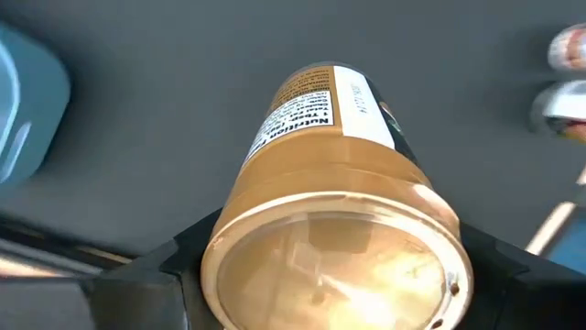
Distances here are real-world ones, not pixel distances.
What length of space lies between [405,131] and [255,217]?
0.884ft

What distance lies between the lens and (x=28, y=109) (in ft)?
0.629

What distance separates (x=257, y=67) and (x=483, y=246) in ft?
0.781

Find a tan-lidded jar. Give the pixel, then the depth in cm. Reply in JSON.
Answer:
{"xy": [334, 183], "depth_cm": 6.5}

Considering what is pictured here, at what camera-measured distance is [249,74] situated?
26.8 centimetres

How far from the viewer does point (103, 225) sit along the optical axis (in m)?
0.290

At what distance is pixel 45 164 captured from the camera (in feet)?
0.880

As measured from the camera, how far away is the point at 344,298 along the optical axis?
7.8 centimetres

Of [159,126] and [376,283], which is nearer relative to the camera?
[376,283]

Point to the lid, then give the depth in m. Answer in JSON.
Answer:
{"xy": [302, 238], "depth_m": 0.069}

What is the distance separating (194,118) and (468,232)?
24.7cm

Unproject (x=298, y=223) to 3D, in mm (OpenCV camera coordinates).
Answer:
(1, 12, 67)

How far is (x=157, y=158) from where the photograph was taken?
0.915 ft

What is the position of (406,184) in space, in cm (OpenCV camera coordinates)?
(2.7, 0.4, 7.1)

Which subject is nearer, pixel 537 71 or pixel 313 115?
pixel 313 115

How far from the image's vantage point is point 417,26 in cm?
27.4

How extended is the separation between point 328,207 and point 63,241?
0.329m

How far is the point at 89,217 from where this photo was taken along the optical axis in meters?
0.287

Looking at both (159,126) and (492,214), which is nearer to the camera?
(159,126)
